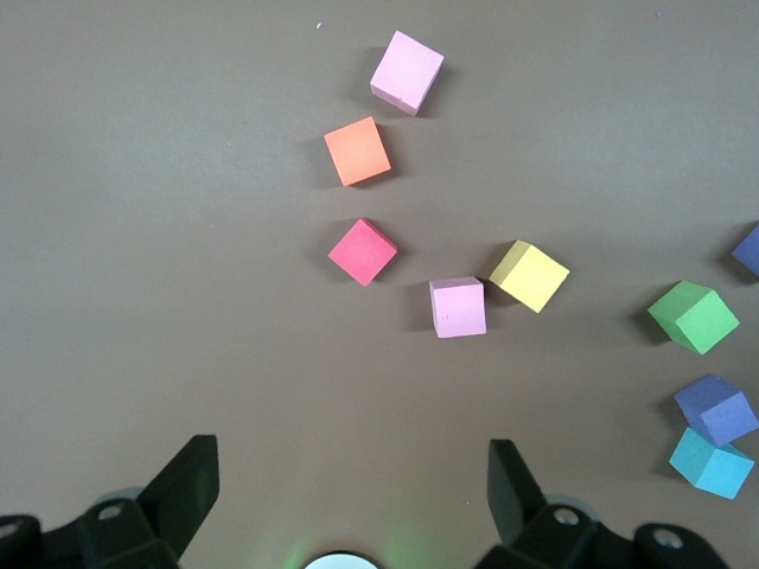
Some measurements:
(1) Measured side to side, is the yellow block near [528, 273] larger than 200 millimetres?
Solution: No.
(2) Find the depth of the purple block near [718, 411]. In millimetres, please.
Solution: Estimated at 590 millimetres.
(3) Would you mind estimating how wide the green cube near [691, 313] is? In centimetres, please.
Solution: About 7.6 centimetres.
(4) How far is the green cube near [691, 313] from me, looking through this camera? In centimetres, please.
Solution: I'd say 56.2 centimetres.
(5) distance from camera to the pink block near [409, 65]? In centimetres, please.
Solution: Approximately 50.8 centimetres.
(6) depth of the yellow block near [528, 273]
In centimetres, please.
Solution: It's roughly 55.4 centimetres from the lens.
